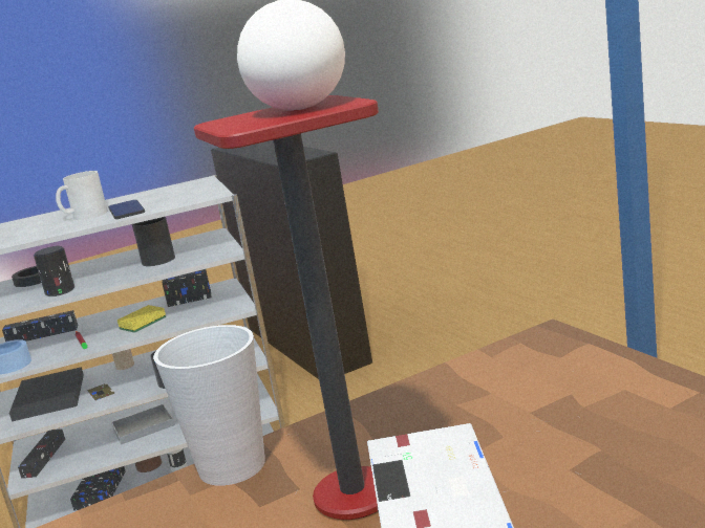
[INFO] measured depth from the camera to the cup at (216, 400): 62.3 centimetres
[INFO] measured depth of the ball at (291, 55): 48.6 centimetres
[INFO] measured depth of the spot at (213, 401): 62.2 centimetres
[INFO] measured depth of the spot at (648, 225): 228.2 centimetres
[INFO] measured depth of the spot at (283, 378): 288.0 centimetres
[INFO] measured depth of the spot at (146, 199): 220.4 centimetres
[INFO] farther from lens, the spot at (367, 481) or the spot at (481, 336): the spot at (481, 336)
